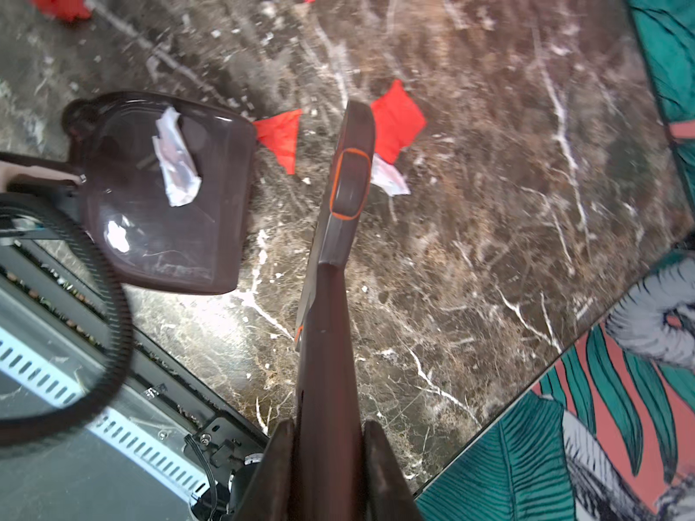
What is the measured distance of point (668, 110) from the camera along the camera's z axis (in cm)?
47.0

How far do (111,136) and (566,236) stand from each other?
1.886 ft

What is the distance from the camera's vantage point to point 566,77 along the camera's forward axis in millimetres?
413

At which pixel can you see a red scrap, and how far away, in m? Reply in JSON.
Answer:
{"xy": [397, 120], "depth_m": 0.355}

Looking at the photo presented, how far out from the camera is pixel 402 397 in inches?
17.28

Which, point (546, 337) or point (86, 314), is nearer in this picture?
point (86, 314)

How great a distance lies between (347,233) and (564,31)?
0.455 meters

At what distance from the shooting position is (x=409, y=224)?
1.285 ft

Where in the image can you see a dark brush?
[348, 180]

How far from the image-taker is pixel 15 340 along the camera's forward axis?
0.288 meters

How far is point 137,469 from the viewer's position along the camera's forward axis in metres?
0.347

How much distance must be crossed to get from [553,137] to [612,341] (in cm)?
36.5

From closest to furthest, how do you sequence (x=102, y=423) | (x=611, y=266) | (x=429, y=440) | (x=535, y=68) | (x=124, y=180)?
(x=124, y=180)
(x=102, y=423)
(x=535, y=68)
(x=429, y=440)
(x=611, y=266)

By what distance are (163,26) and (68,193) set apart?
0.212 m

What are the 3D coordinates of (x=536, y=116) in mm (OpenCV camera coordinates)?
(247, -176, 412)

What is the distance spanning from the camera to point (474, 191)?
0.408 meters

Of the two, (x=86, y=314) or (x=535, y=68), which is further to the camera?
(x=535, y=68)

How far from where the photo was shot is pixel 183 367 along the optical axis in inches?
13.55

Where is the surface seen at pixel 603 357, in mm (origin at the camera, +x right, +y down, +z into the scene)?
(439, 159, 535)
